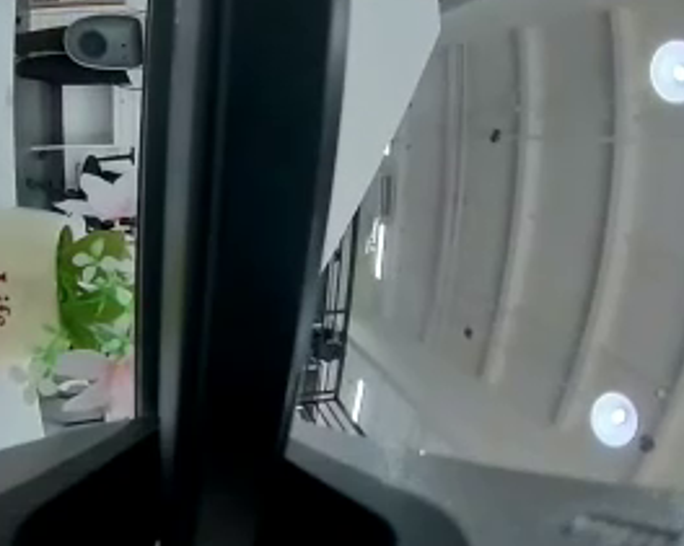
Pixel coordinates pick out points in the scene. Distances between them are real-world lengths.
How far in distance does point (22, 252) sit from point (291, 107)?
0.798 ft

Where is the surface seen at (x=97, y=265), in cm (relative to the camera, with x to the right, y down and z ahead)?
(-15.1, -0.2, 21.3)

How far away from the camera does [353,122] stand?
3268 millimetres

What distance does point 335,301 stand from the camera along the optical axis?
5.335 meters

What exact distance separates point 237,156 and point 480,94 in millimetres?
6498

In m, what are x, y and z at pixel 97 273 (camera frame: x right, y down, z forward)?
(-0.151, 0.004, 0.213)

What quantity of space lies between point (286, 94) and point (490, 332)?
6261 mm

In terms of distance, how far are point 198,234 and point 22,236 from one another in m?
0.237

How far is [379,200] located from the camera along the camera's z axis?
7.413 meters

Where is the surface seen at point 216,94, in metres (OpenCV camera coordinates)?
(-0.018, -0.028, 0.055)

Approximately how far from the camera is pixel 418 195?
22.643 ft

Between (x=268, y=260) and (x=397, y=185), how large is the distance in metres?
7.453

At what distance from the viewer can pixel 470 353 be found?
613.1cm

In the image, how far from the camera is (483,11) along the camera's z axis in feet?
14.956

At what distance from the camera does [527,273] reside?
5.448 meters

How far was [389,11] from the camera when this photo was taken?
10.234 ft

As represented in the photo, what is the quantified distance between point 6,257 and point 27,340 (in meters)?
0.062

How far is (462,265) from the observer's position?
6.271 meters
